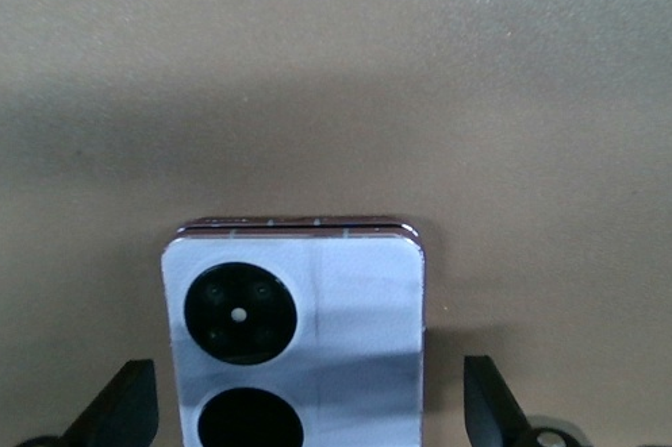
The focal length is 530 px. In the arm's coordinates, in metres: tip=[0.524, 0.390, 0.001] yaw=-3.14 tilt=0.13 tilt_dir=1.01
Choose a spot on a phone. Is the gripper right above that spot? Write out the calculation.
Phone: pixel (295, 312)
Spot straight below the gripper: (311, 366)
Gap right in the image ≈ -0.001 m
Gap up in the image ≈ 0.029 m
Image right, in the arm's axes = (cos(yaw), sin(yaw)) = (cos(-3.14), sin(-3.14)) = (-1.000, -0.002)
Image up, in the arm's axes = (-sin(yaw), cos(yaw)) = (0.002, -1.000)
Move = gap right · image right + gap up · image up = -0.001 · (-1.000, -0.002) + 0.029 · (0.002, -1.000) = (0.001, -0.029) m
Target = tip + move = (0.524, 0.390) + (0.001, -0.029) = (0.525, 0.361) m
Distance to move = √(0.001² + (-0.029)²) = 0.029 m
Lined up (within 0.02 m)? 0.029 ≥ 0.02, so no
